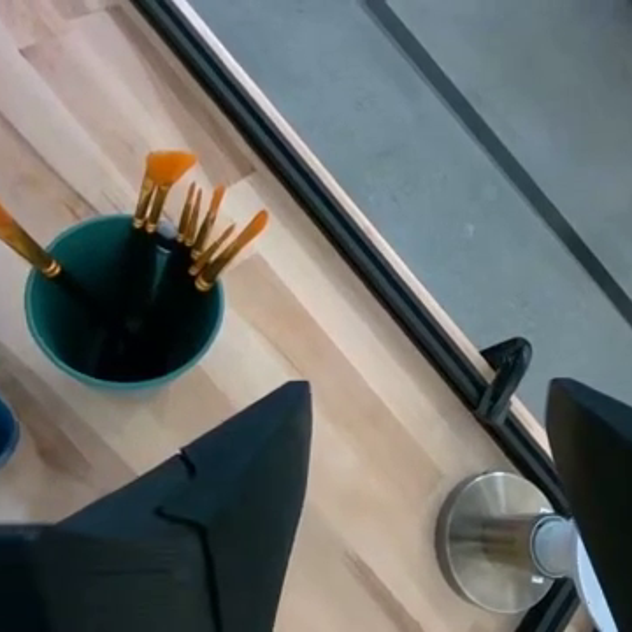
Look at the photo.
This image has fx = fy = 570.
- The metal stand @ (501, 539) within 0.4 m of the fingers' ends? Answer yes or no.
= yes
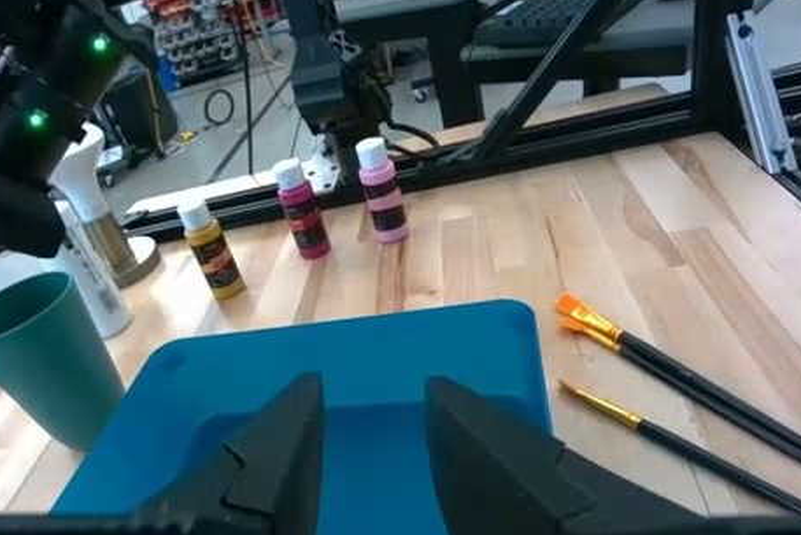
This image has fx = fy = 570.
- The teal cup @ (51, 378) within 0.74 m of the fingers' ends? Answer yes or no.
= yes
